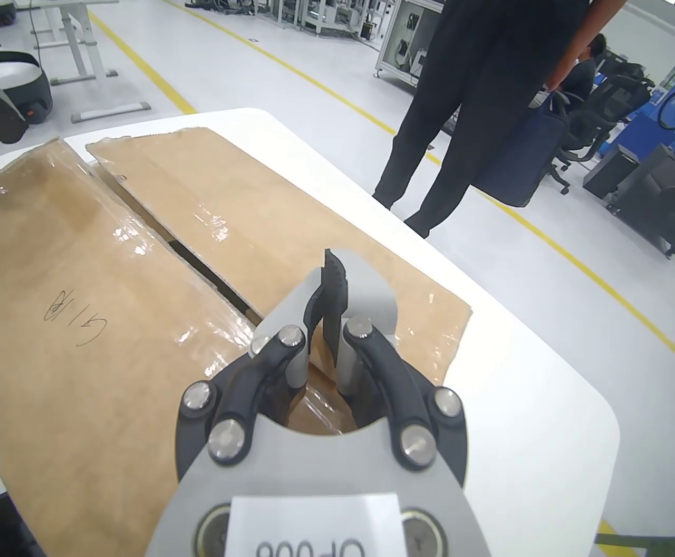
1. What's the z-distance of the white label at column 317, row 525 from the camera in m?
0.04 m
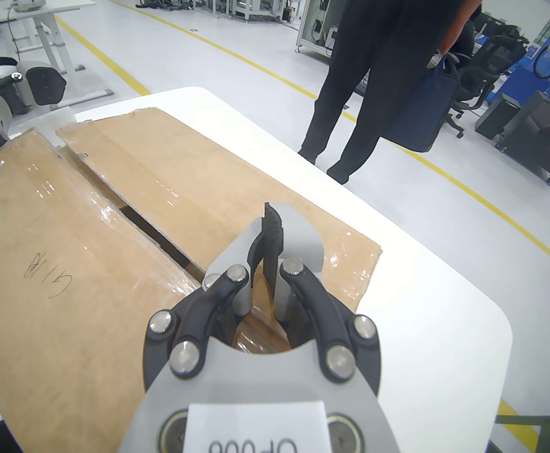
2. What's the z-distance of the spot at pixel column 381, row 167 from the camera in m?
1.55 m
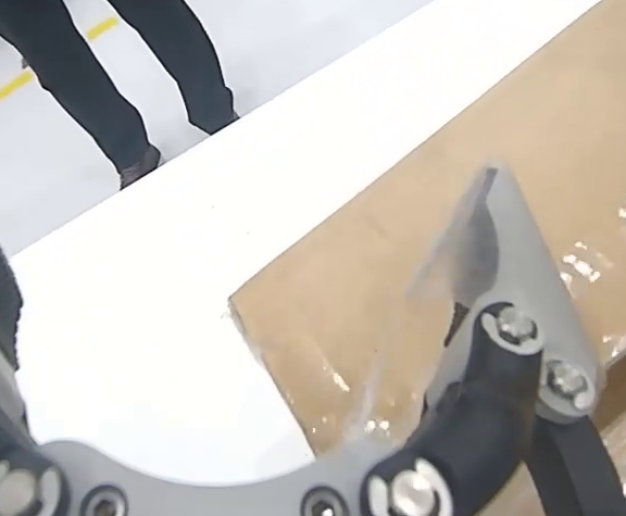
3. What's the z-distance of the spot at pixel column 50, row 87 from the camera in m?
1.03 m
